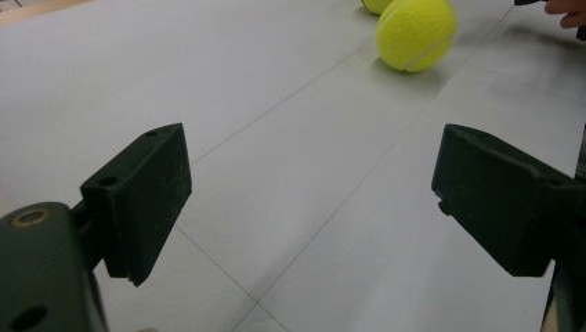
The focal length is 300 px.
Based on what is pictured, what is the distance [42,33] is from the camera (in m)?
0.29

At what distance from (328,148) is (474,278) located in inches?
4.40

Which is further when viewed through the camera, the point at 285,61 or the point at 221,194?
the point at 285,61

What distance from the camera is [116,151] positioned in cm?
19.2

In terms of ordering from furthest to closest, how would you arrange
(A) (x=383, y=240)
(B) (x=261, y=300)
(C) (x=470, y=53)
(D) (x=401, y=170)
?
(C) (x=470, y=53) > (D) (x=401, y=170) > (A) (x=383, y=240) > (B) (x=261, y=300)

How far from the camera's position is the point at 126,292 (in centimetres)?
13.3

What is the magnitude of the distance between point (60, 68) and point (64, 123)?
8.1 cm

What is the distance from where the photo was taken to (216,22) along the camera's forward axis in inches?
13.14

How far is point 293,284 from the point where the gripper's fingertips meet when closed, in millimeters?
69

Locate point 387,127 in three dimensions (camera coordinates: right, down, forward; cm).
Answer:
(7.2, -2.9, 22.7)

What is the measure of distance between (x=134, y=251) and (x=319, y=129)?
16.7 centimetres

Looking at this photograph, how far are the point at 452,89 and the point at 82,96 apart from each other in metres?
0.31

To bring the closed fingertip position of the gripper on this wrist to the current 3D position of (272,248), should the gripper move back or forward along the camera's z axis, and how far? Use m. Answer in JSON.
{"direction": "forward", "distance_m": 0.045}

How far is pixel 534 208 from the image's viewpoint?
6.2cm

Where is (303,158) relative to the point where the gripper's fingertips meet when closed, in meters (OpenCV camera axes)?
(0.002, 0.000, 0.091)

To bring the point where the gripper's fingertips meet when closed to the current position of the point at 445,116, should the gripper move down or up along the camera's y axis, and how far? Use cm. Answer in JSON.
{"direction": "up", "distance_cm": 3.5}

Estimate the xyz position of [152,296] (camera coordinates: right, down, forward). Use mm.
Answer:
(-62, 58, 133)

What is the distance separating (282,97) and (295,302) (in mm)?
161

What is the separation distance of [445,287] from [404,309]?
0.085ft

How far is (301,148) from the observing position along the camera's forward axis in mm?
205

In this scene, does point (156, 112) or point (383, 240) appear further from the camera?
point (156, 112)

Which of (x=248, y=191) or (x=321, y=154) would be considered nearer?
(x=248, y=191)

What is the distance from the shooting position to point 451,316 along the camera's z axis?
0.447ft

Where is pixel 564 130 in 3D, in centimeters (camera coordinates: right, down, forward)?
(21.7, -2.8, 23.7)

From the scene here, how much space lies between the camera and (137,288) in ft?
0.44

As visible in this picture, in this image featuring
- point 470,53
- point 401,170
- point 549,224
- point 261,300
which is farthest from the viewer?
point 470,53

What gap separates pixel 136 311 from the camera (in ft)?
0.42
